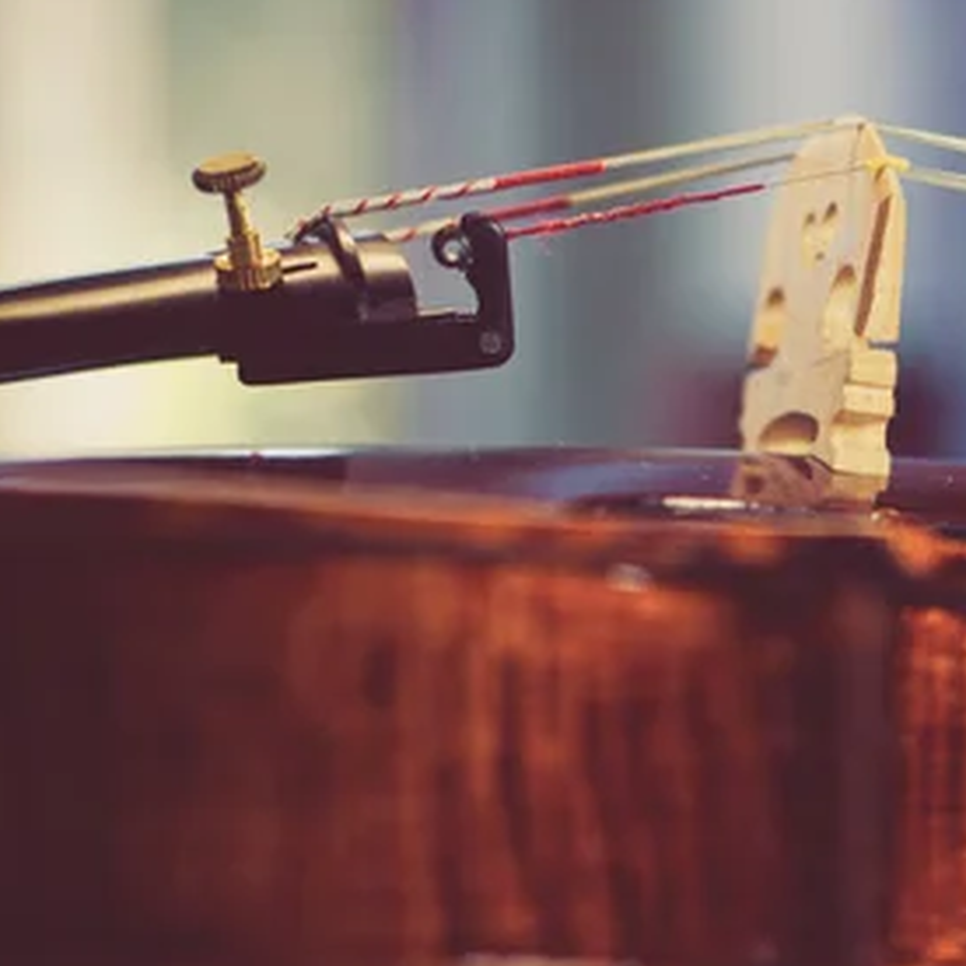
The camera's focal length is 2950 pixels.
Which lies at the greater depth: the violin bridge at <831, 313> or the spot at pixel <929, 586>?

violin bridge at <831, 313>

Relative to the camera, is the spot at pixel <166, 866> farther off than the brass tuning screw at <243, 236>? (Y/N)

N

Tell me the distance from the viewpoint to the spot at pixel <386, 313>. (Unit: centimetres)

26.0

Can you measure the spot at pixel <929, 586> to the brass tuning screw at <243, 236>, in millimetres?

70

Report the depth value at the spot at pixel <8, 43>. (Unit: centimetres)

32.5

